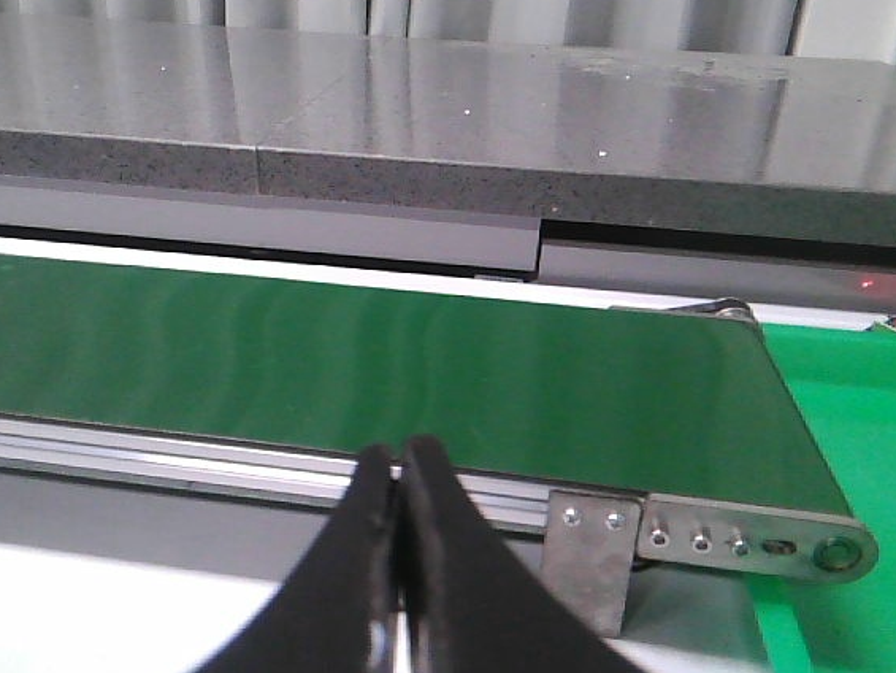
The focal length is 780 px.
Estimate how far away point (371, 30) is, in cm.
122.0
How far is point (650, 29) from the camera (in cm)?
113.8
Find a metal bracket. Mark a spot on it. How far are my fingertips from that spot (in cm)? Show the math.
Where the fingertips would meet: pixel (413, 502), depth ≈ 11.7 cm
Metal bracket: pixel (590, 543), depth ≈ 29.9 cm
Forward = object depth - fingertip depth = 29.9 - 11.7 = 18.2 cm
Right of the fingertips ≈ 7.2 cm
Down from the fingertips ≈ 6.5 cm
Total distance = √(forward² + right² + down²) = √(18.2² + 7.2² + 6.5²) = 20.6 cm
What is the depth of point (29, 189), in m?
0.657
